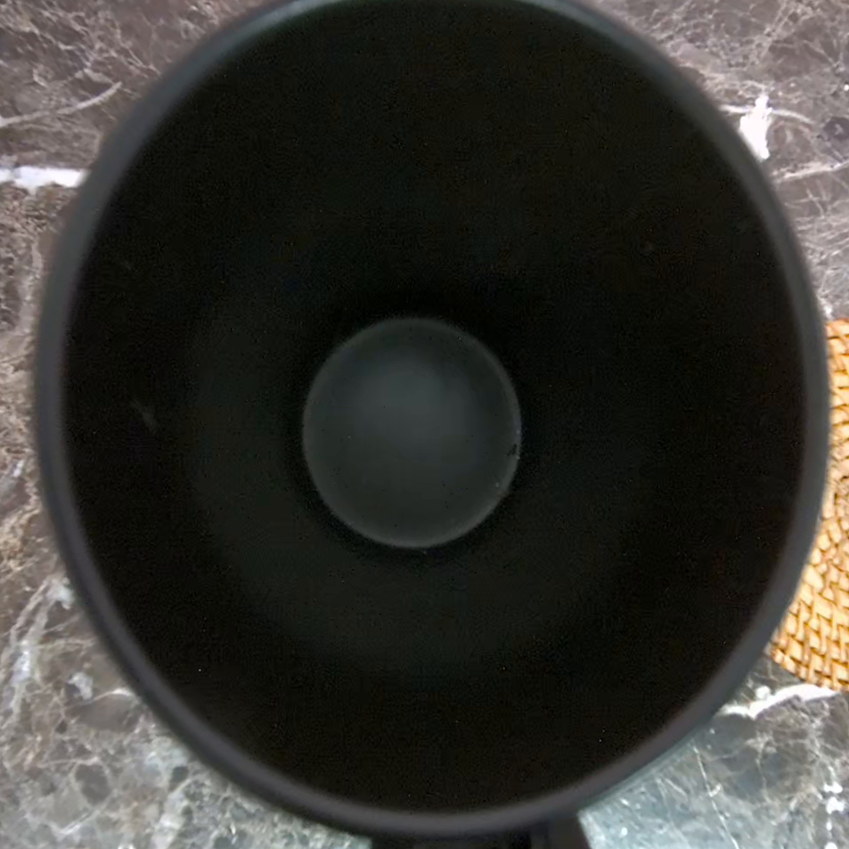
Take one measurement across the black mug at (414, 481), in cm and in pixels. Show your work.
Actual span: about 8.8 cm
Edges: (43, 481), (823, 481)
Apparent span = 823 - 43 = 780 px
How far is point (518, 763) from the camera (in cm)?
7.6
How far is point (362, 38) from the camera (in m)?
0.075
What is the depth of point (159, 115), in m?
0.068
